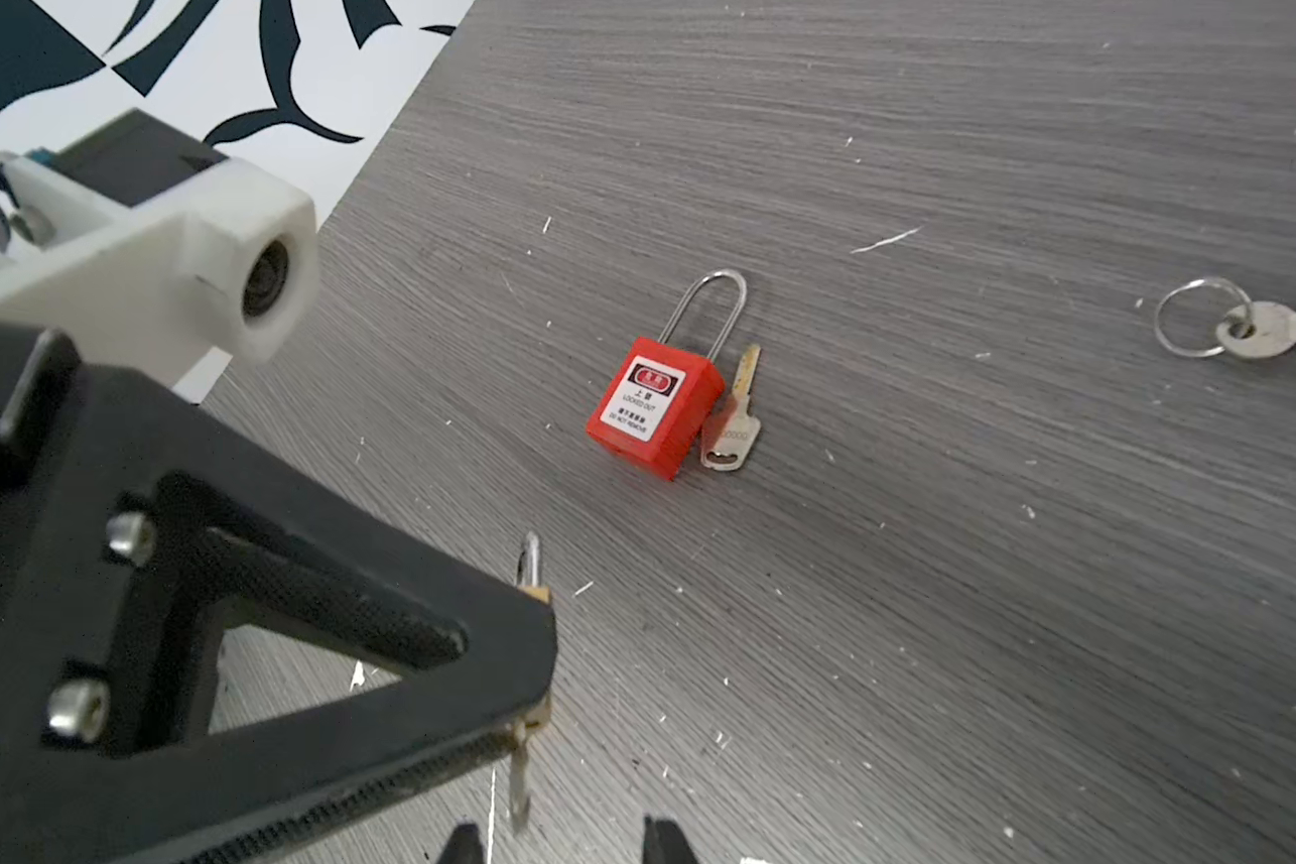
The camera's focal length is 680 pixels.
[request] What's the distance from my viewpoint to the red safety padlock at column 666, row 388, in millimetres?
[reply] 270 millimetres
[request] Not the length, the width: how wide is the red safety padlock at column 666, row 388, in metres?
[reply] 0.040 metres
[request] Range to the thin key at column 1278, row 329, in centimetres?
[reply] 18.3 centimetres
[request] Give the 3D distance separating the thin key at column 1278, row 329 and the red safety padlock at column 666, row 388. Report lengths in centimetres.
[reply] 17.6 centimetres
